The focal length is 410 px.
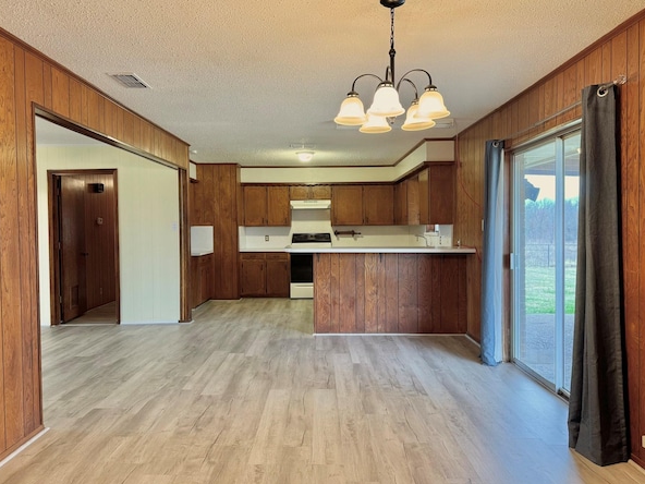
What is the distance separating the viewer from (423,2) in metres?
2.06

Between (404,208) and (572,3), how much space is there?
498cm

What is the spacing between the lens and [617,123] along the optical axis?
2.35 metres

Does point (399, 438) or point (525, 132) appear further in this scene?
point (525, 132)

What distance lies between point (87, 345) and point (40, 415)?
2.14 metres

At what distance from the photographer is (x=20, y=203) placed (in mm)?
2467

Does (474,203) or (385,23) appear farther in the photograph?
(474,203)

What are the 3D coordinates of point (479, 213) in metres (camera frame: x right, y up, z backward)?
(1.73, 0.32, -4.51)

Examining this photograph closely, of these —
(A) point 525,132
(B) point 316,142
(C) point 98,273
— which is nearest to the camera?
(A) point 525,132

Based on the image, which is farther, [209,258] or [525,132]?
[209,258]

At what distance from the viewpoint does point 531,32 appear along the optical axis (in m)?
2.41

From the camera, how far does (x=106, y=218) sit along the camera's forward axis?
6951 millimetres

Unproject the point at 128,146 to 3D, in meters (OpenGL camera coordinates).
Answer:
(-1.91, 0.94, -3.98)

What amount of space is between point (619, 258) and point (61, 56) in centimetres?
367

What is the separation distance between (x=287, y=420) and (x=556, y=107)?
9.67 feet

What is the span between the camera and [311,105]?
3.82 m

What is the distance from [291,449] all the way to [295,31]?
8.00 ft

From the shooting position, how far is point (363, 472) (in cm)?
219

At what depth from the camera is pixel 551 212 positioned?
328 centimetres

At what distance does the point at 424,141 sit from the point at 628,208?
10.9 ft

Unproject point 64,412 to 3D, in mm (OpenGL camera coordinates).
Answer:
(-1841, -1217, -2924)

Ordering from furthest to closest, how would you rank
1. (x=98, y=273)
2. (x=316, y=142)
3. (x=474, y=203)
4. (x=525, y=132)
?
(x=98, y=273), (x=316, y=142), (x=474, y=203), (x=525, y=132)

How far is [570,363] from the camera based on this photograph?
10.3 feet
